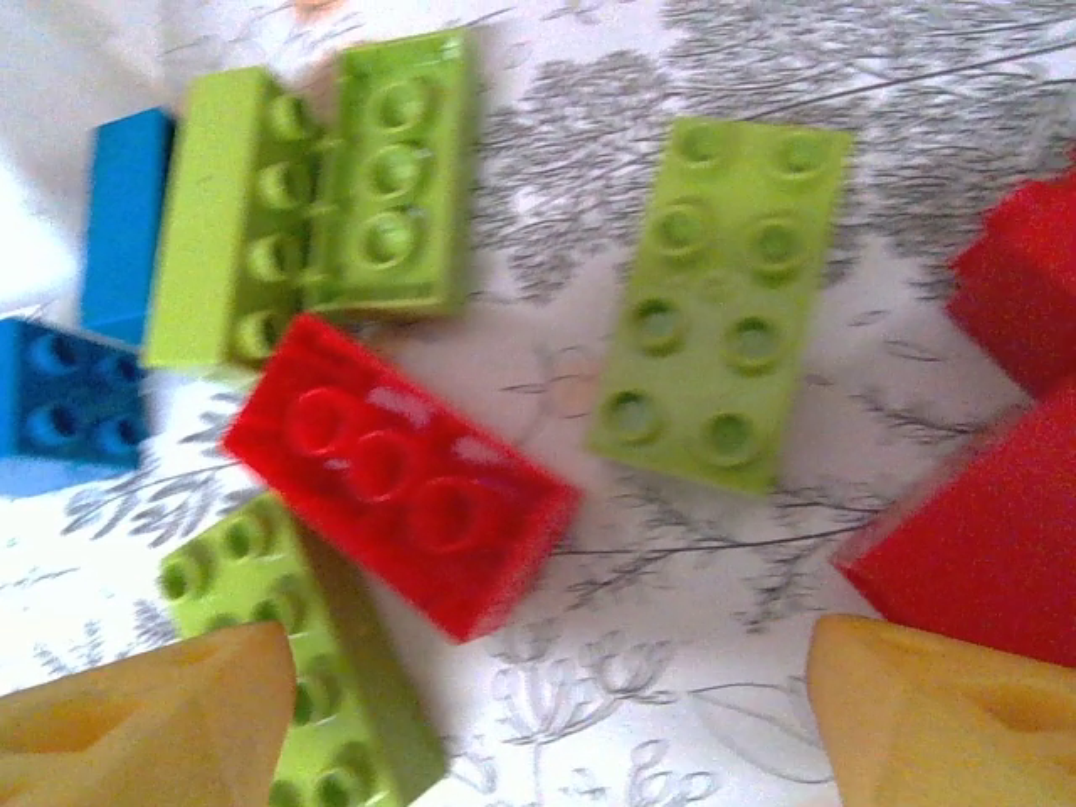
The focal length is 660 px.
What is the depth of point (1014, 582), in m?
0.082
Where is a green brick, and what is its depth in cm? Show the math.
Pixel: (700, 377)
Edge pixels: (678, 475), (757, 125)
Size in pixels = √((757 - 678)² + (475 - 125)²) = 359 px
Real size ≈ 6.2 cm
Distance from the camera = focal length × real size / size in pixels = 660 × 6.2 / 359 = 11.4 cm
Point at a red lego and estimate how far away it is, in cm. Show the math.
Pixel: (431, 503)
Edge pixels: (343, 554), (443, 404)
Size in pixels = √((443 - 343)² + (554 - 404)²) = 180 px
Real size ≈ 3.2 cm
Distance from the camera = focal length × real size / size in pixels = 660 × 3.2 / 180 = 11.7 cm
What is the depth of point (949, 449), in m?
0.113
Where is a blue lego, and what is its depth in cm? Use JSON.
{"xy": [73, 412], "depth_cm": 14.4}
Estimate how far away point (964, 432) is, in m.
0.113
